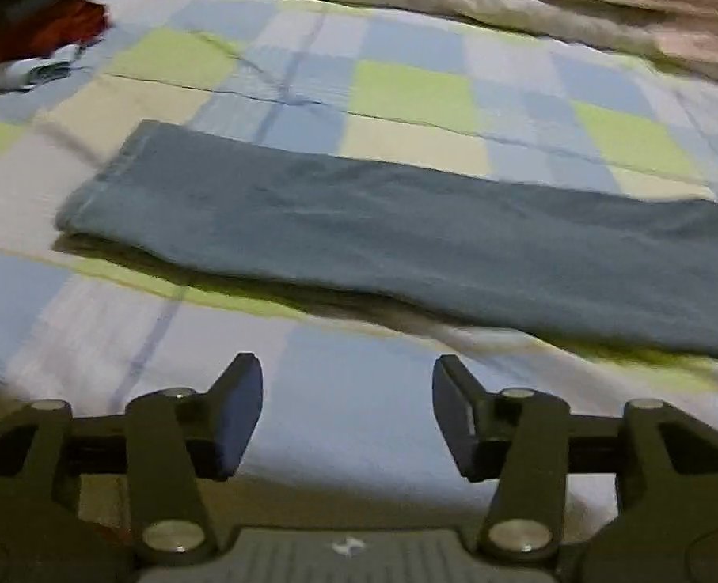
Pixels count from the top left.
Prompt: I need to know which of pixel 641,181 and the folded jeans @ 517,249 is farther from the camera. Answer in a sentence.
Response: Seen from the camera, of pixel 641,181 and the folded jeans @ 517,249 the further one is pixel 641,181.

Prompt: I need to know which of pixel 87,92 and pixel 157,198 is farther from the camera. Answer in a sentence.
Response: Seen from the camera, of pixel 87,92 and pixel 157,198 the further one is pixel 87,92.

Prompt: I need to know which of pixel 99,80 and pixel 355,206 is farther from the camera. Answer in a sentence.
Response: Seen from the camera, of pixel 99,80 and pixel 355,206 the further one is pixel 99,80.

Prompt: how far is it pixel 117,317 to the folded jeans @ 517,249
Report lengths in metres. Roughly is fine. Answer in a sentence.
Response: The segment joining pixel 117,317 and the folded jeans @ 517,249 has a length of 0.28 m.

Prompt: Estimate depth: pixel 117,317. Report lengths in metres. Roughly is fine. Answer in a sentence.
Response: Judging by eye, pixel 117,317 is 0.33 m from the camera.

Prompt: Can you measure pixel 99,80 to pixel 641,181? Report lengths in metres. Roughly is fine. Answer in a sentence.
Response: The direct distance between pixel 99,80 and pixel 641,181 works out to 0.58 m.

